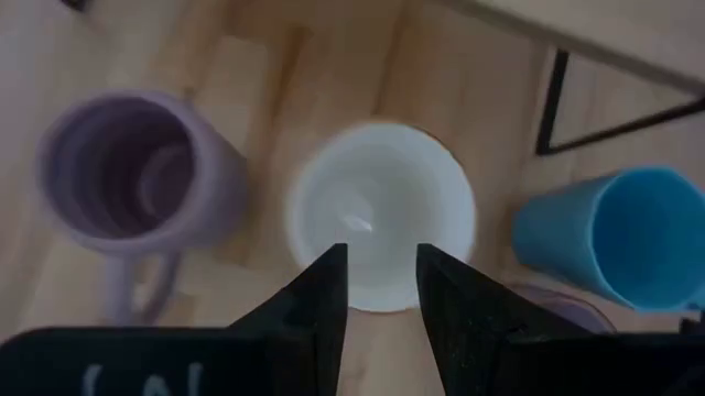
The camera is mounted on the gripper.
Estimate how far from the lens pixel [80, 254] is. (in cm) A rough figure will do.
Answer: 25 cm.
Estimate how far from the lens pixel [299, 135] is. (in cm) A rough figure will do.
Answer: 28 cm.
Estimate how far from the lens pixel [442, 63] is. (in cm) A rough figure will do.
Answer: 30 cm.
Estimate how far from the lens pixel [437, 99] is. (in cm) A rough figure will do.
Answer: 30 cm.
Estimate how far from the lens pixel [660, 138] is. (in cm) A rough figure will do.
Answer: 33 cm.
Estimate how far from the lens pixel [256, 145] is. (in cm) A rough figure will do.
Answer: 28 cm.
